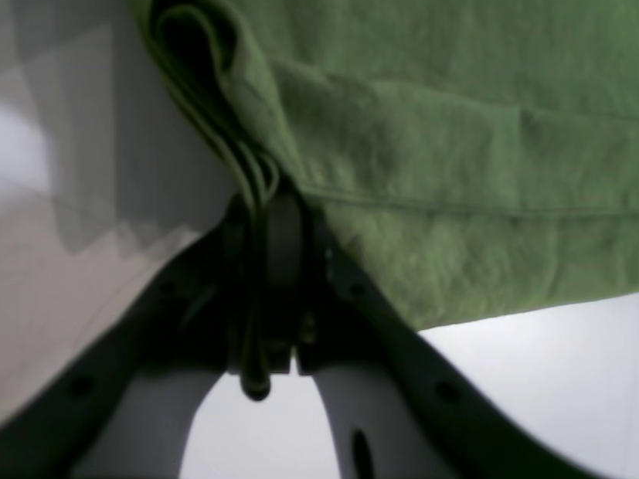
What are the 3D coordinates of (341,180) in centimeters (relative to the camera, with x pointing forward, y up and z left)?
(14.4, 2.0, -0.7)

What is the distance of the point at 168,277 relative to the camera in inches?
3.32

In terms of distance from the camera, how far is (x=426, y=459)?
0.196 ft

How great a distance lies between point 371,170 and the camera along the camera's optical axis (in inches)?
5.89

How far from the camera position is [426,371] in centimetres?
6.9

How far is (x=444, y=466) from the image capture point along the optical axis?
56 mm

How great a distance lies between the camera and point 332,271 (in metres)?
0.091

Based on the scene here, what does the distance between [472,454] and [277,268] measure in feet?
0.172

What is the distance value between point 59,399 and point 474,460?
0.057 m

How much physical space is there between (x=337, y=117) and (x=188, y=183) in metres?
0.054

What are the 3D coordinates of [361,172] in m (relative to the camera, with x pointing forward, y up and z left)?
(0.148, 0.023, -0.014)

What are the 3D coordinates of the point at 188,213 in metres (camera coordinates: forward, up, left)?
(0.138, 0.009, 0.045)

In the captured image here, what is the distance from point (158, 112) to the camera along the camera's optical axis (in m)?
0.132

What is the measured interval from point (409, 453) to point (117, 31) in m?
0.137

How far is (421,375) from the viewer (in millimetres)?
67

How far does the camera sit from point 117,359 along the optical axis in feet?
0.204
